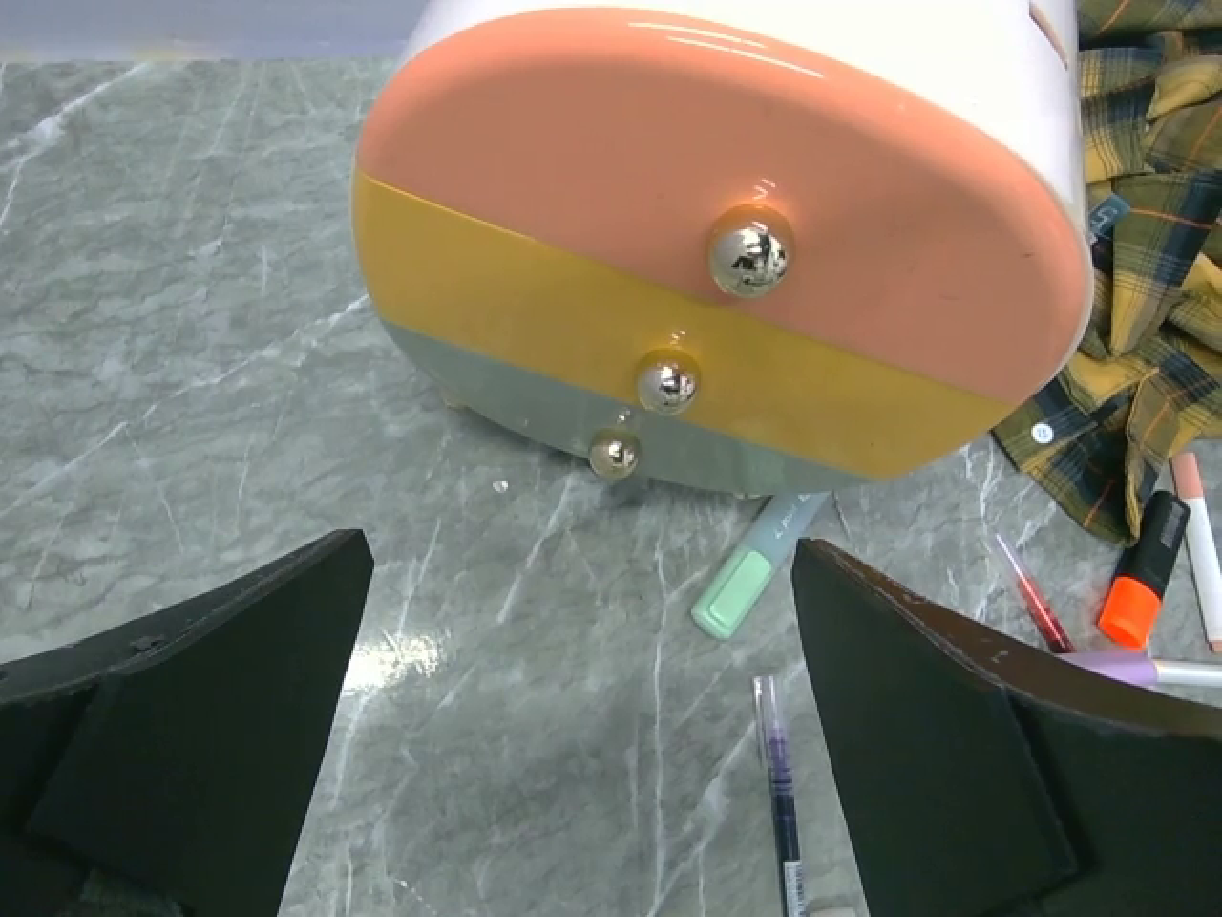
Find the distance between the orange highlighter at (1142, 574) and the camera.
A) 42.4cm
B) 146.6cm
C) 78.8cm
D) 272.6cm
A)

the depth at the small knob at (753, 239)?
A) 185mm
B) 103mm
A)

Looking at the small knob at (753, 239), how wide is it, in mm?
21mm

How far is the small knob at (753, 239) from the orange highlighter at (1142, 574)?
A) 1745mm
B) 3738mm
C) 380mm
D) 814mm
C)

